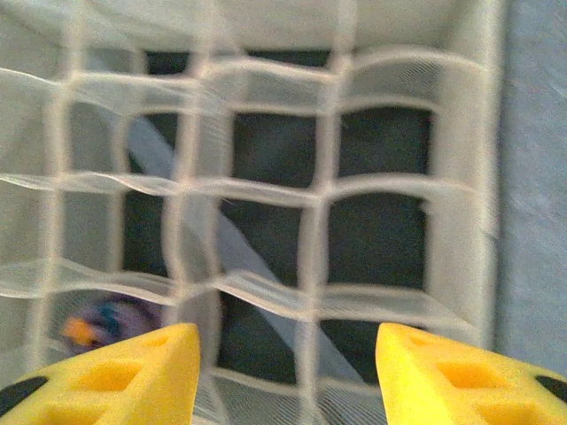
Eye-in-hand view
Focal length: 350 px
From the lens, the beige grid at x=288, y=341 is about 26.2 cm away.
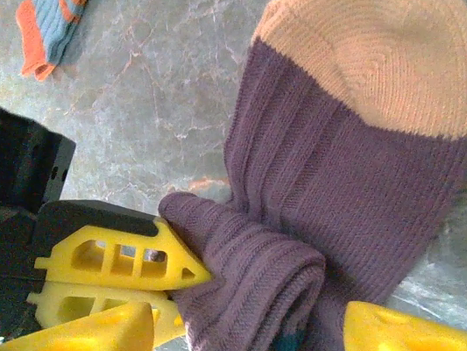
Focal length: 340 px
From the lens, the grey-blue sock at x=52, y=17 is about 29.3 cm away.
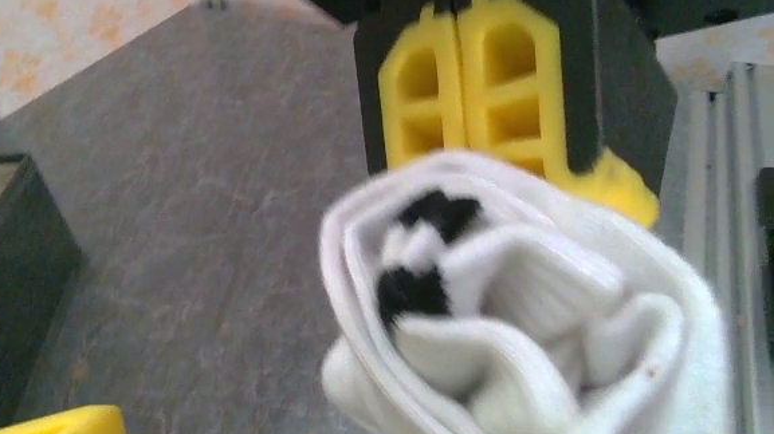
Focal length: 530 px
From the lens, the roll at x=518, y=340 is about 6.6 cm away.
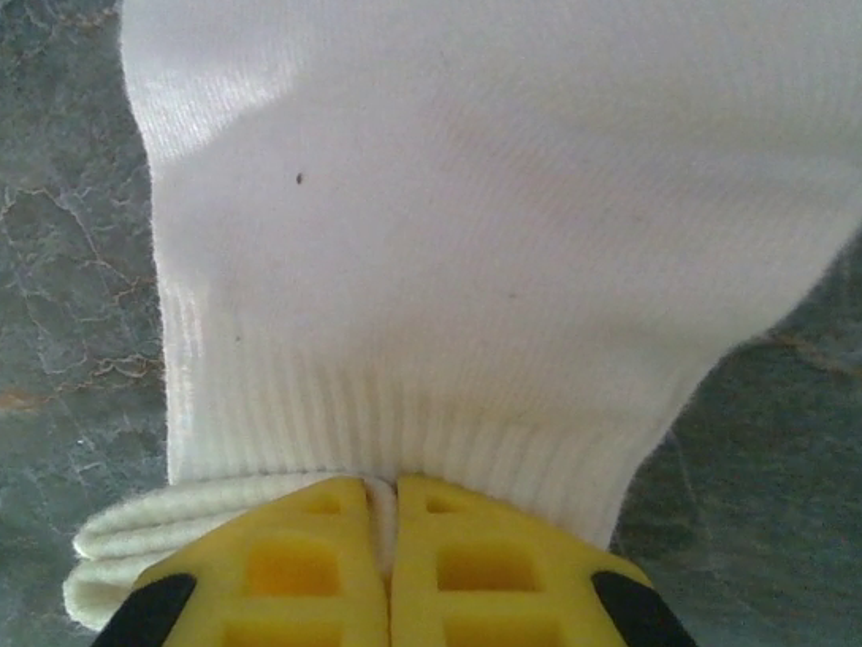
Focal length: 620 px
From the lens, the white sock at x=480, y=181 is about 7.4 cm away.
